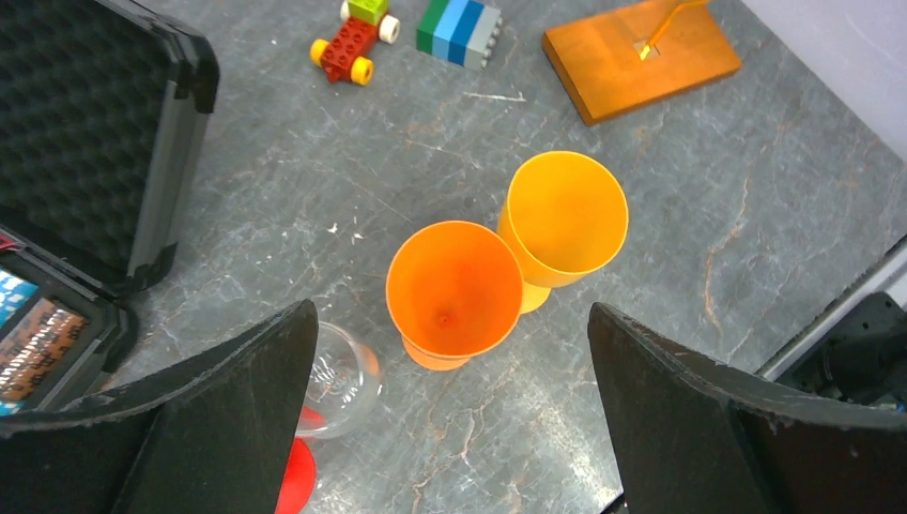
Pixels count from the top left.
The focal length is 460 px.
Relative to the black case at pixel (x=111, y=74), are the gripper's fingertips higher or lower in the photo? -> The gripper's fingertips are lower in the photo.
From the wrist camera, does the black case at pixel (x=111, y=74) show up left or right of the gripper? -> Relative to the end effector, the black case at pixel (x=111, y=74) falls on the left.
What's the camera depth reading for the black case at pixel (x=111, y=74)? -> The black case at pixel (x=111, y=74) lies at roughly 0.314 metres from the camera.
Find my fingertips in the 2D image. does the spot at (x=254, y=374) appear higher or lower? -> The spot at (x=254, y=374) is lower in the 2D image.
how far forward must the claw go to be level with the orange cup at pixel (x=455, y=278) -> Projected onto the approach axis, the distance from the fingertips to the orange cup at pixel (x=455, y=278) comes to 0.130 metres.
